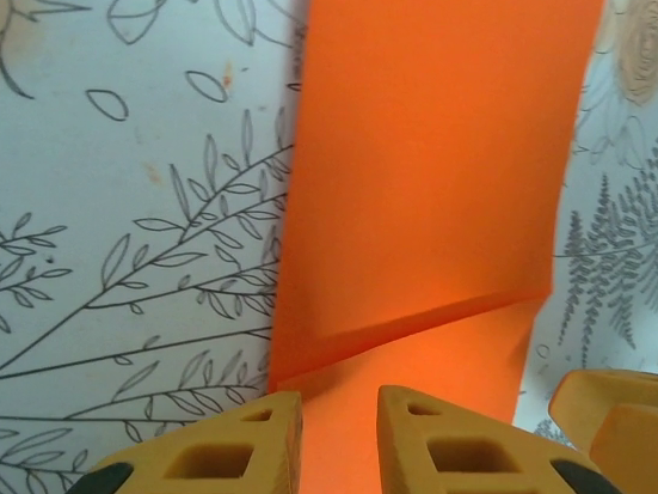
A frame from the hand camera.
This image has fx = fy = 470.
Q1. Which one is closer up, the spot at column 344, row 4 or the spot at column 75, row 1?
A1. spot at column 75, row 1

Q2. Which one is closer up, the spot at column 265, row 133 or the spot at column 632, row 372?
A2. spot at column 265, row 133

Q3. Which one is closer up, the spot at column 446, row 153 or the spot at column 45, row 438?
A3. spot at column 45, row 438

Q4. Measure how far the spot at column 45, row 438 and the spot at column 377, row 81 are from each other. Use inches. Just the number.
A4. 3.4

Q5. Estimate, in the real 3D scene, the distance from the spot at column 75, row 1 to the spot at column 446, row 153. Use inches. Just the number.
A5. 3.1

